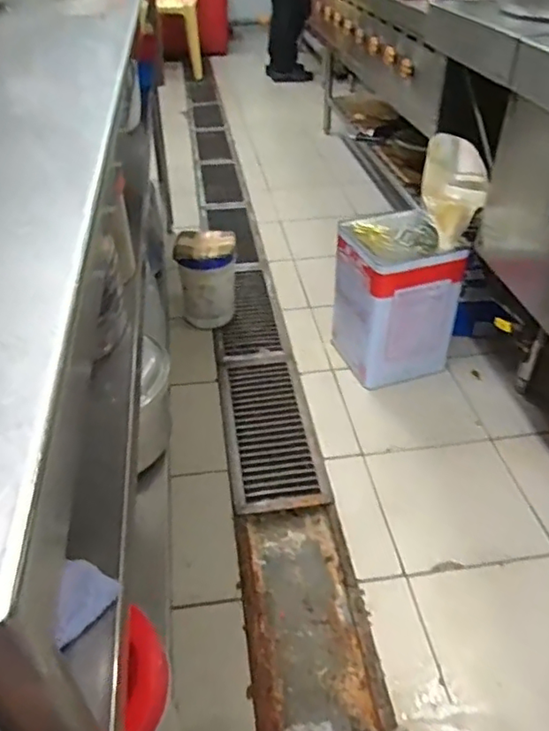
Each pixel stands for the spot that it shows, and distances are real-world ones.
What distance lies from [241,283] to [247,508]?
946 millimetres

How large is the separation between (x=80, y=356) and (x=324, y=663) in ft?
2.209

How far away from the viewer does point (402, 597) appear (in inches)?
41.77

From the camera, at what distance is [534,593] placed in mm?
1059

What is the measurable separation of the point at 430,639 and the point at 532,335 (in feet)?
1.959

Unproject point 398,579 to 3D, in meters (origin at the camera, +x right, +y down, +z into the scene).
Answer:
(0.230, 0.399, 1.087)

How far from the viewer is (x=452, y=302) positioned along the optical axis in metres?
1.410

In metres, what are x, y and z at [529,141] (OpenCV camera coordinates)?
(0.461, -0.405, 1.055)

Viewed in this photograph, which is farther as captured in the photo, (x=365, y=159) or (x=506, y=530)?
(x=365, y=159)

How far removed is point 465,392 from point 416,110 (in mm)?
820

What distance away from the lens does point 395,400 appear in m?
1.488

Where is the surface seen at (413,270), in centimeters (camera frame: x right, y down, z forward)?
(31.1, -21.3, 131.0)

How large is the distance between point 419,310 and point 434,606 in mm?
651

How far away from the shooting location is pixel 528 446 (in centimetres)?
135.2

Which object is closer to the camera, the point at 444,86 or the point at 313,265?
the point at 444,86

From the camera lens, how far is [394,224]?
4.843 ft

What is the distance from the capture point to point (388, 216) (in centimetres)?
152.1

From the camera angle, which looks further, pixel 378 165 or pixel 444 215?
pixel 378 165

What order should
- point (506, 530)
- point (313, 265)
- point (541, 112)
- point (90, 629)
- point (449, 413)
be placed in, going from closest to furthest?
point (90, 629) → point (541, 112) → point (506, 530) → point (449, 413) → point (313, 265)

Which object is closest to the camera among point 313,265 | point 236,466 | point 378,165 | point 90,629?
point 90,629

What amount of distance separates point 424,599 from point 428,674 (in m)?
0.134

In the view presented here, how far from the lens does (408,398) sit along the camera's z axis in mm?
1497

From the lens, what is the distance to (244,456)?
1.332 metres
